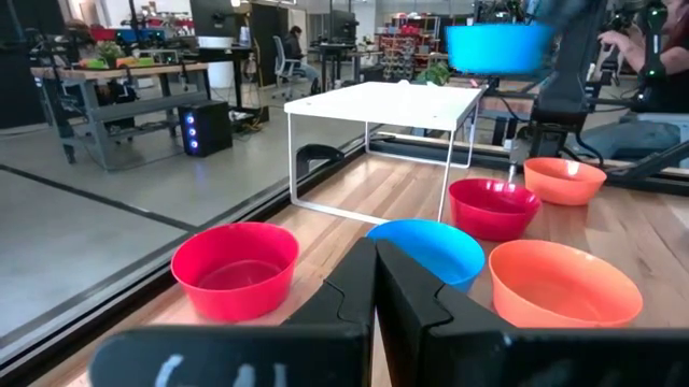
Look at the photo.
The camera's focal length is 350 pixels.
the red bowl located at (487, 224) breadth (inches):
3.9
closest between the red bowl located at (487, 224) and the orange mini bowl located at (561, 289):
orange mini bowl
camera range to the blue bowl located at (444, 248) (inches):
15.2
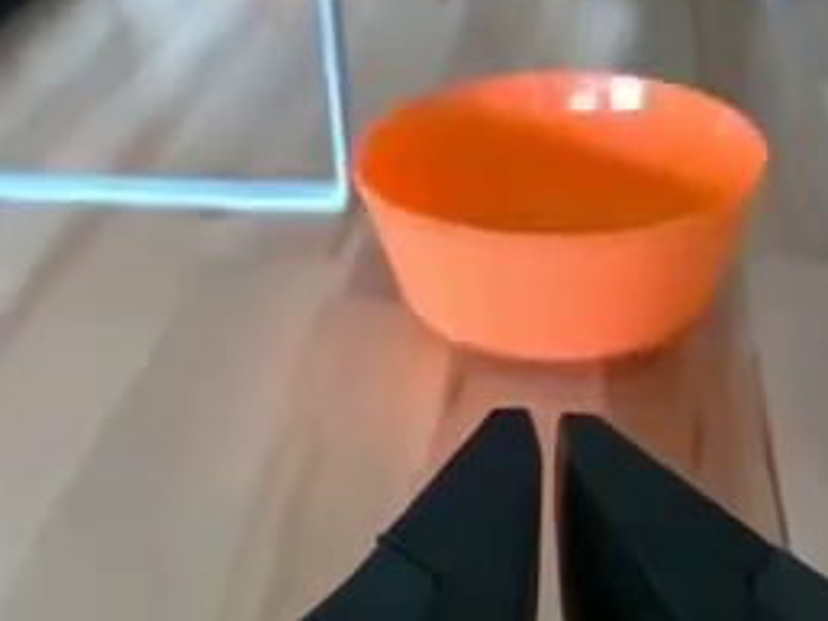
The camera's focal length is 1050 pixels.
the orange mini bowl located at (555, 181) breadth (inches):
3.7
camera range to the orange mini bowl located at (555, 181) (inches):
13.0
